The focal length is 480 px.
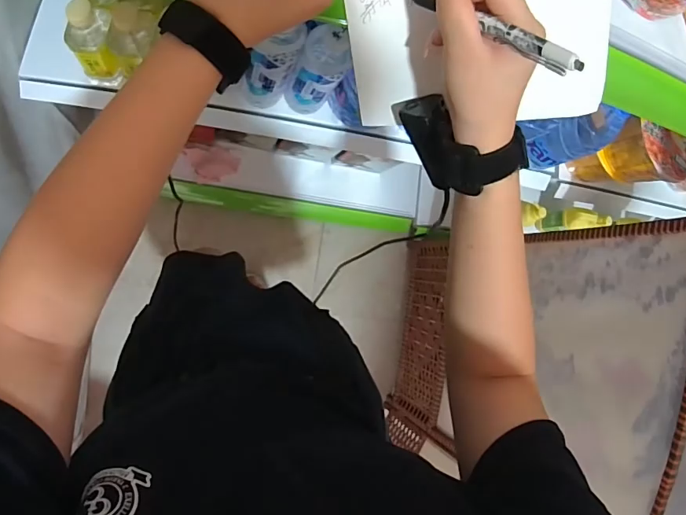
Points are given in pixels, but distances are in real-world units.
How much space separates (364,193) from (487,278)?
0.938m

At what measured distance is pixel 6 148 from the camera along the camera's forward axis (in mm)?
579

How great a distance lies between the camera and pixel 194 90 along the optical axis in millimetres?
250

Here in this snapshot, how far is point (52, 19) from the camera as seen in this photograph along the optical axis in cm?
59.3

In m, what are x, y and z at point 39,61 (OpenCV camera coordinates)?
(-0.465, -0.289, 0.588)

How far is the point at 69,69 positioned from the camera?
0.623 m

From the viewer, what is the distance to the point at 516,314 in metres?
0.356

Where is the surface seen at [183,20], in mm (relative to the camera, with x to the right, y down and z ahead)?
(-92, -137, 245)

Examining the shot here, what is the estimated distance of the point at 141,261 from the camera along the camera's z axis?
1.275 m

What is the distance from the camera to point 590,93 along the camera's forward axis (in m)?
0.352

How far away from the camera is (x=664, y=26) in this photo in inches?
13.84

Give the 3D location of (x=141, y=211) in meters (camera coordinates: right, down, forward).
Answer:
(-0.116, -0.024, 0.262)

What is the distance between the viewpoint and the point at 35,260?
0.735 feet

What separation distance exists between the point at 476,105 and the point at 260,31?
135 mm
